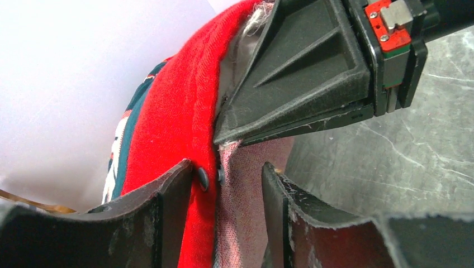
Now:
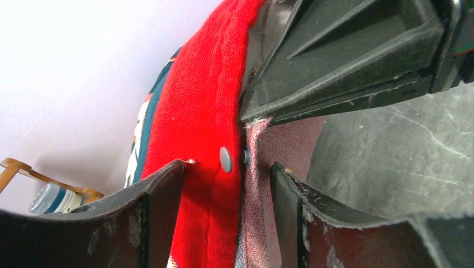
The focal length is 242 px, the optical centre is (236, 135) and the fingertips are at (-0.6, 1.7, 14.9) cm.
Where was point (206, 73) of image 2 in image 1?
[182, 100]
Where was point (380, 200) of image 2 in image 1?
[349, 208]
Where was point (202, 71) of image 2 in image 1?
[178, 98]
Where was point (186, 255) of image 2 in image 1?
out of view
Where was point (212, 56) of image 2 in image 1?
[187, 85]
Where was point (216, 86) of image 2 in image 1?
[191, 112]
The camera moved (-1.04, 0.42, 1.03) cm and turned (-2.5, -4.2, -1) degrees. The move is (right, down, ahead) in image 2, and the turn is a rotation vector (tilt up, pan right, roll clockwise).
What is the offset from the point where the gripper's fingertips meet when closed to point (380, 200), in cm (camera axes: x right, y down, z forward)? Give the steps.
In image 1: (349, 208)
Lens distortion: small, but the parallax is too slight for a reliable depth
Estimated depth ~ 30.8 cm
Right of the camera ~ 18.6 cm
Down from the camera ~ 8.3 cm
From the fingertips = (right, down, depth) - fingertips = (18.6, 8.3, 30.8) - (-0.6, 1.7, 14.9) = (19.2, 6.6, 15.9) cm
Would closing now pinch that exact spot? no
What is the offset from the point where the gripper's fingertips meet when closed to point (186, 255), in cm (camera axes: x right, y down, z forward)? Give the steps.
In image 1: out of view, so can't triangulate
Estimated depth ~ 14.9 cm
Right of the camera = (x - centre x) * depth / focal length = (186 - 236) * 14.9 / 242 = -3.1 cm
Down from the camera = (y - centre y) * depth / focal length = (255 - 135) * 14.9 / 242 = 7.4 cm
From the fingertips = (right, down, depth) - fingertips = (-3.1, 7.4, 14.9) - (-0.6, 1.7, 14.9) = (-2.5, 5.7, 0.0) cm
Would closing now pinch that exact spot? no
